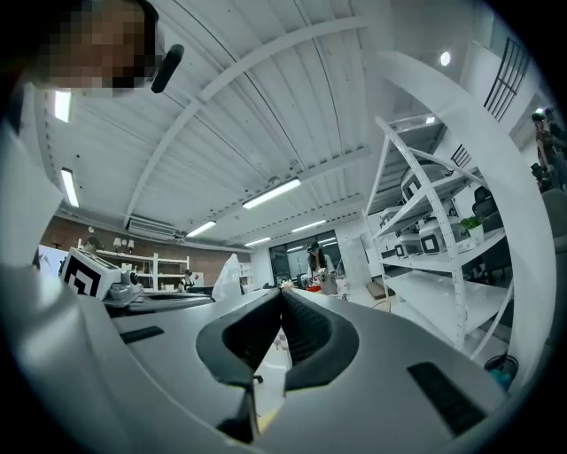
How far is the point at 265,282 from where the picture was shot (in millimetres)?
4713

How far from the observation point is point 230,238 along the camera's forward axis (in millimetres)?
5263

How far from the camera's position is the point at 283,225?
4883mm

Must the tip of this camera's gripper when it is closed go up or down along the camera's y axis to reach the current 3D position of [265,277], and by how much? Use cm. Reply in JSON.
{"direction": "down", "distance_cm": 195.5}

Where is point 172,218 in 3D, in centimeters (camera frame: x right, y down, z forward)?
(-306.6, -13.6, 306.0)

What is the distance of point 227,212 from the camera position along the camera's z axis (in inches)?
126.67

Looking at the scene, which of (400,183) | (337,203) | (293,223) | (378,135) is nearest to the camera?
(400,183)

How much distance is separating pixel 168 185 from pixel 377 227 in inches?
246.89

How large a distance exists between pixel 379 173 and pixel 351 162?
1.275 m

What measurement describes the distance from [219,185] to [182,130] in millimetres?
1241

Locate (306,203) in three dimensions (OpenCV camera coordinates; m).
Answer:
(0.672, -0.577, 3.785)

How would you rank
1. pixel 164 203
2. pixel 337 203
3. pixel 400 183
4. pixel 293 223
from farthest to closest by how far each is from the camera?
pixel 293 223, pixel 337 203, pixel 164 203, pixel 400 183

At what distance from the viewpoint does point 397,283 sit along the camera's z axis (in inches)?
60.30

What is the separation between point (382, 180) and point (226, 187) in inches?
101.04

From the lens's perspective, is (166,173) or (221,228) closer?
(166,173)

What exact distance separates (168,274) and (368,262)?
6.763 metres

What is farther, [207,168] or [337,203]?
[337,203]

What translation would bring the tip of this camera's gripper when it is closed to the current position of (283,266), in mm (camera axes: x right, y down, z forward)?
(-15, 1618, 4945)

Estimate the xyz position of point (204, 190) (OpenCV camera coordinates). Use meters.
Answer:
(-1.589, -0.667, 2.407)

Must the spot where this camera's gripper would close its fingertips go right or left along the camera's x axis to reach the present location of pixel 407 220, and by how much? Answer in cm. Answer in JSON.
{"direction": "right", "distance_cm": 142.8}

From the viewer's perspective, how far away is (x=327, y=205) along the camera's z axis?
412.1cm

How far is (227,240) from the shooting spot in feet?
17.318

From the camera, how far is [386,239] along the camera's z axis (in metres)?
4.496

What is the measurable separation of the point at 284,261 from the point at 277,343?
4047mm

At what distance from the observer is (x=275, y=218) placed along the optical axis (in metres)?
4.373

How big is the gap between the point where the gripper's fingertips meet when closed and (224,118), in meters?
1.910

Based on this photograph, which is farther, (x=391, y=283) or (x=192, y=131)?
(x=391, y=283)
